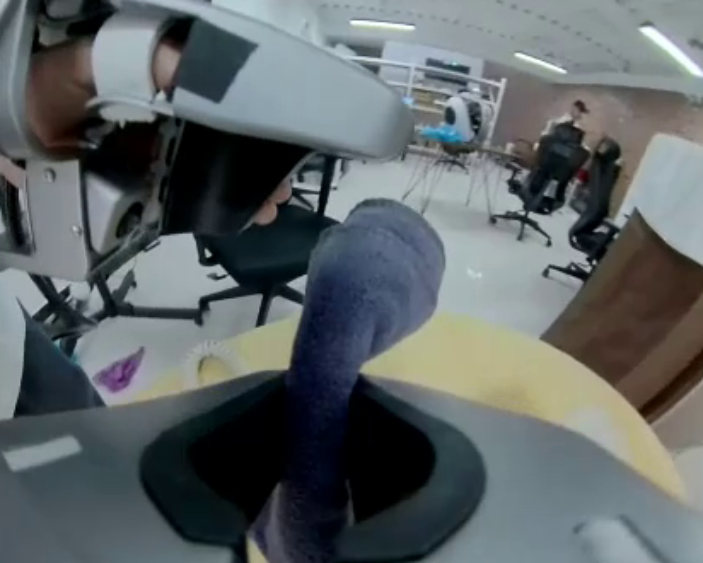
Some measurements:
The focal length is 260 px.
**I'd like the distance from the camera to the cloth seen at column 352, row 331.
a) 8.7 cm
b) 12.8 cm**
a)

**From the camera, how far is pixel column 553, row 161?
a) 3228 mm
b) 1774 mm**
b)

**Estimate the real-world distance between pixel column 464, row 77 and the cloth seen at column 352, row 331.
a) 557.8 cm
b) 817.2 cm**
a)

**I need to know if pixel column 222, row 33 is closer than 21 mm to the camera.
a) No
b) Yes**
a)

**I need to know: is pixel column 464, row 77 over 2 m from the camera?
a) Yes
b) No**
a)

